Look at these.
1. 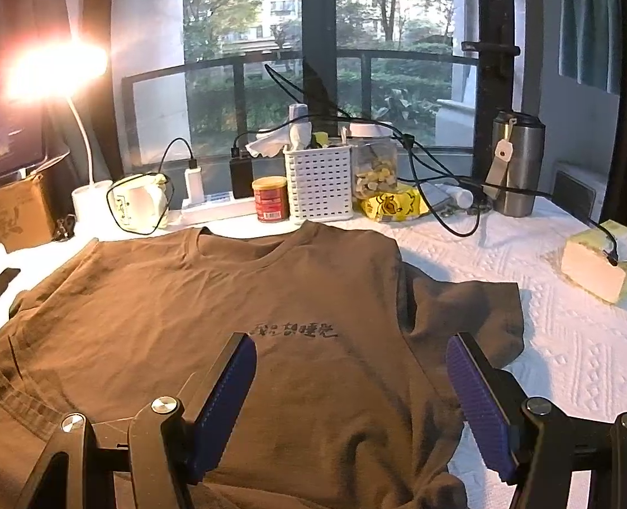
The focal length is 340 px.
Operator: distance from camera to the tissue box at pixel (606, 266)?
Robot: It's about 25.9 cm away.
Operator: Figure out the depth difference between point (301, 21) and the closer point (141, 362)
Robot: Just about 26.6 cm.
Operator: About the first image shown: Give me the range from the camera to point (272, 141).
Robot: That's 52.1 cm.
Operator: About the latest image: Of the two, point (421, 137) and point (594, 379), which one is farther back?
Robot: Point (421, 137), I'd say.
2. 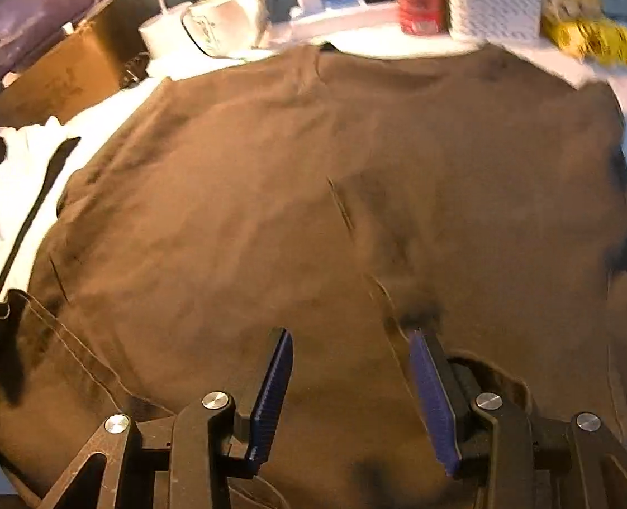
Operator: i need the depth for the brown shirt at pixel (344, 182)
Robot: 20.6 cm, roughly.
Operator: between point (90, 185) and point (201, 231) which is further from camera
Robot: Point (90, 185), by depth.
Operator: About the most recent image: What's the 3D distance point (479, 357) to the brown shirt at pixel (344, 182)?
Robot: Around 12.7 cm.
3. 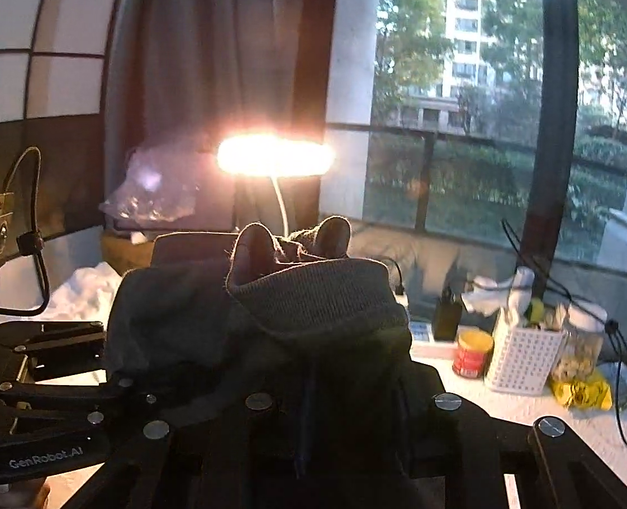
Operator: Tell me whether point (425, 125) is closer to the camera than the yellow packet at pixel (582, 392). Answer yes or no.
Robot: no
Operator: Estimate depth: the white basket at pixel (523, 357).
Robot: I'd estimate 40.5 cm.
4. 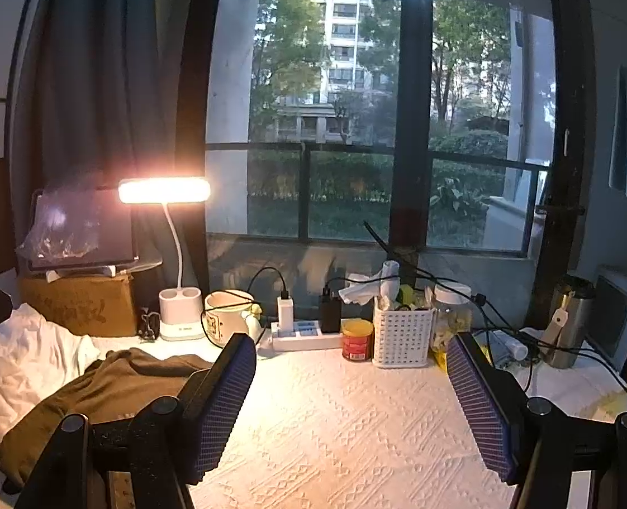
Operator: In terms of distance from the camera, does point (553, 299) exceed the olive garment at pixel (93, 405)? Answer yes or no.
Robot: yes
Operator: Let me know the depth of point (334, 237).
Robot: Approximately 71.8 cm.
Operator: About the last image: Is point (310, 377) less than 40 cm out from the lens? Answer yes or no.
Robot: no
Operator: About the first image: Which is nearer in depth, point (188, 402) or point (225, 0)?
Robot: Point (188, 402), it seems.
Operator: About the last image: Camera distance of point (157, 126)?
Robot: 56.8 cm.
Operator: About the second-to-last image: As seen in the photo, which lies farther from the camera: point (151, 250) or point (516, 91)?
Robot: Point (151, 250) lies farther out.
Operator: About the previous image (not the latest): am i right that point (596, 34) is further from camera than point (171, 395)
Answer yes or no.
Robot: yes
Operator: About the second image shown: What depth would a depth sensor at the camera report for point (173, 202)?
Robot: That's 24.2 cm.
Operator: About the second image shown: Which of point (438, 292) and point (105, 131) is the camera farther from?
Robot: That would be point (105, 131).
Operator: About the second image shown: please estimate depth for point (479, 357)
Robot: Estimated at 13.0 cm.
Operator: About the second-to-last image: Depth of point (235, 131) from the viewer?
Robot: 58.3 cm, roughly.
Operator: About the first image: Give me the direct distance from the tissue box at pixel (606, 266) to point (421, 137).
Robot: Best guess: 46.9 cm.
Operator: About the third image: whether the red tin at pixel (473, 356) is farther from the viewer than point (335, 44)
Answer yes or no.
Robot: no
